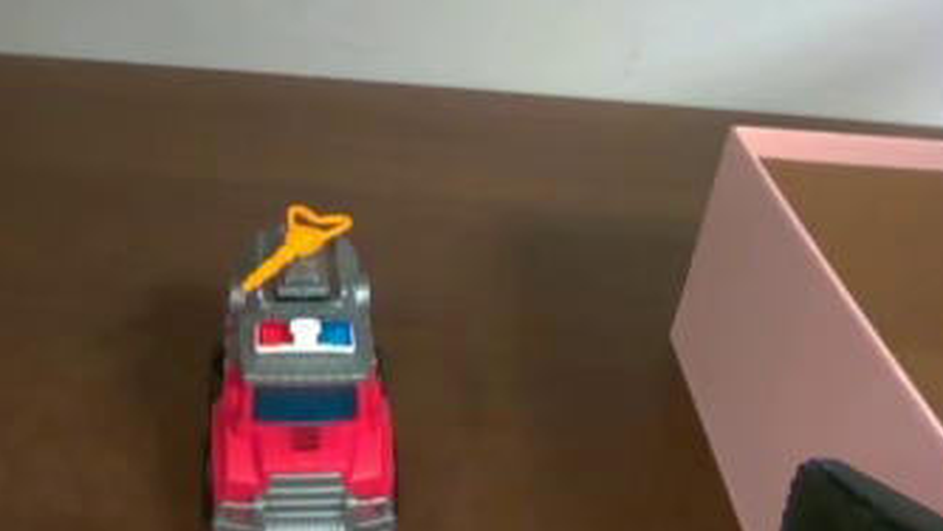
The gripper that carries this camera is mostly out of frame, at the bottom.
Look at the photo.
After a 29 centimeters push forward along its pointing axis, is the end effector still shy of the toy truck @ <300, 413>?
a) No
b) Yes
a
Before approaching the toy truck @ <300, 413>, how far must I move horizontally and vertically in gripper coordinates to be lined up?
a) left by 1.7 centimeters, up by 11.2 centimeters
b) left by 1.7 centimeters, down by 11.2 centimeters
b
